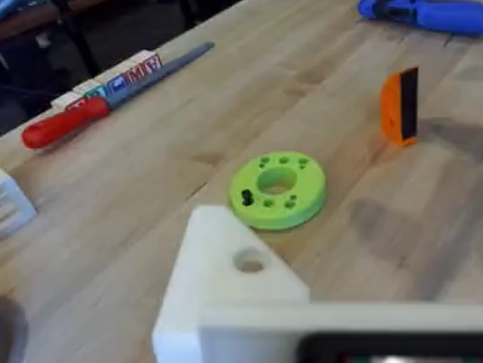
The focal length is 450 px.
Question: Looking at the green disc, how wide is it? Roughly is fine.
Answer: About 9 cm

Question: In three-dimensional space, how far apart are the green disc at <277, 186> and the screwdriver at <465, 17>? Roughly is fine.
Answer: About 36 cm

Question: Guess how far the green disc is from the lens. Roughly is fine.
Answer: About 43 cm

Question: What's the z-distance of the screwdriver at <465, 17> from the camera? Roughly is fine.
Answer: About 60 cm

